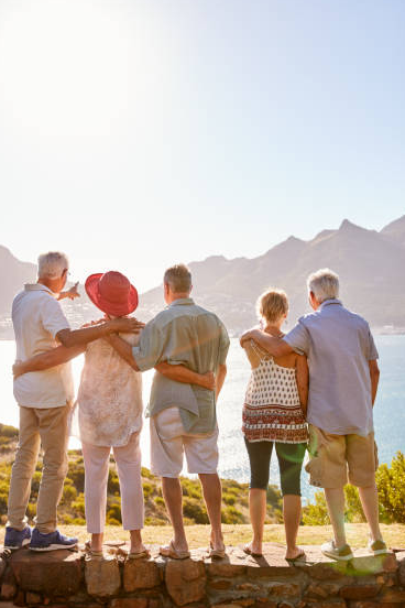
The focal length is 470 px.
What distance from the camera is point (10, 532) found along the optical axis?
3590mm

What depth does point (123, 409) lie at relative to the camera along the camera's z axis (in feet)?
11.5

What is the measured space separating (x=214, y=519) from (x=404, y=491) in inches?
253

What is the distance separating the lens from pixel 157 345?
11.5ft

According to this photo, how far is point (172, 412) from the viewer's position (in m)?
3.50

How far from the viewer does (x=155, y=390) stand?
11.6 feet

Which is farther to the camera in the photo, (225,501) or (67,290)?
(225,501)

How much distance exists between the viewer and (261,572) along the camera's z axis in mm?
3471

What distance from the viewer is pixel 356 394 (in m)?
3.57

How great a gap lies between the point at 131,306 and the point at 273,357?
1.20 metres

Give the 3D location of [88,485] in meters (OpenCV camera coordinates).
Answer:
(-0.84, 1.34, 3.42)

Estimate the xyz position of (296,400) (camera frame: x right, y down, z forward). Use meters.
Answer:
(0.73, 0.75, 3.66)

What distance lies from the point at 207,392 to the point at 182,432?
36cm

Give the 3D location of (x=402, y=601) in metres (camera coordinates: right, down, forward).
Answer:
(1.51, 2.25, 3.53)

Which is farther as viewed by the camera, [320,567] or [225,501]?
[225,501]

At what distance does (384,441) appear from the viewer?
2708 inches

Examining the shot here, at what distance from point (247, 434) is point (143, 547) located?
1.15 meters

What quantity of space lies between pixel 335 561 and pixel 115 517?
12061mm

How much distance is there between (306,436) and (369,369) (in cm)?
74

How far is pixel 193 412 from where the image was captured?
11.5ft
